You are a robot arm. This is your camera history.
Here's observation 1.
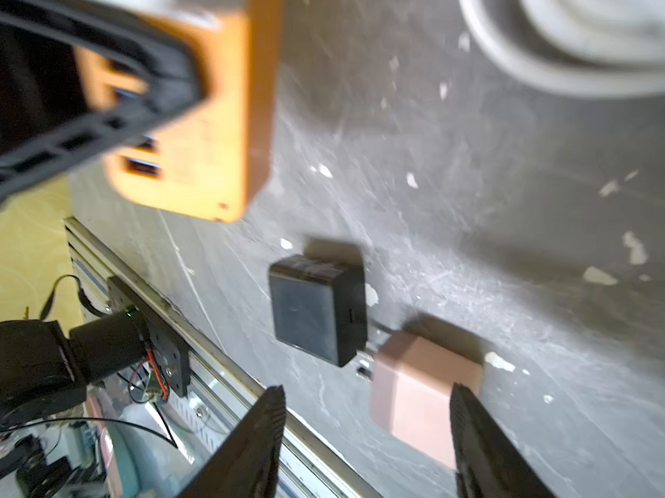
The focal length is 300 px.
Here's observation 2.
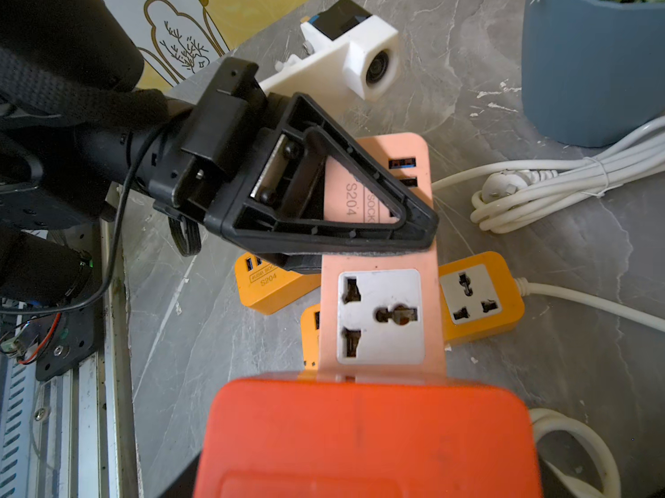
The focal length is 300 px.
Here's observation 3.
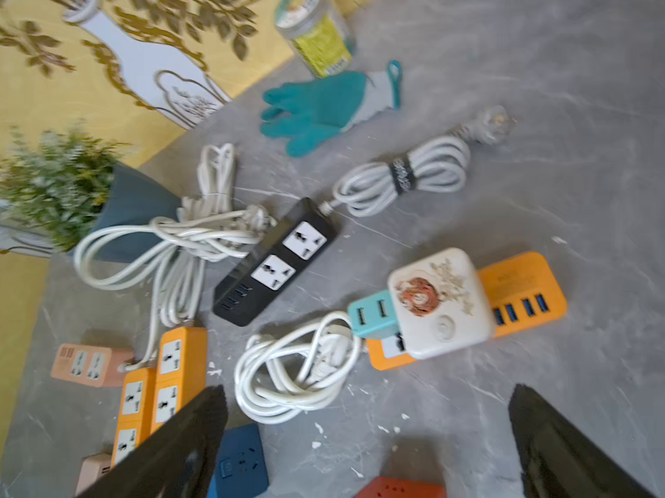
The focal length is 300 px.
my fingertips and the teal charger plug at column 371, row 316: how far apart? The distance from the fingertips to the teal charger plug at column 371, row 316 is 137 millimetres.
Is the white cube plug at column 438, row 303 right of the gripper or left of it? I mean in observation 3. Relative to the end effector, the white cube plug at column 438, row 303 falls on the right.
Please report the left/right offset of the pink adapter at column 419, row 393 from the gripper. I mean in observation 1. Compared with the fingertips, the pink adapter at column 419, row 393 sits off to the side by 25 millimetres to the right.
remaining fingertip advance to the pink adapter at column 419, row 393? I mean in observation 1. Along the tool axis, the pink adapter at column 419, row 393 sits beyond the tool tip by 23 millimetres.
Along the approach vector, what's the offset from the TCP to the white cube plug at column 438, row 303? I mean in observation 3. Counting only the direction the gripper points, the white cube plug at column 438, row 303 is ahead of the jaw tips by 98 millimetres.
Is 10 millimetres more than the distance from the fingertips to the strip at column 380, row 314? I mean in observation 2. no
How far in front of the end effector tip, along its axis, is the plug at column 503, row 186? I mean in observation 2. The forward distance from the fingertips along the tool axis to the plug at column 503, row 186 is 181 millimetres.
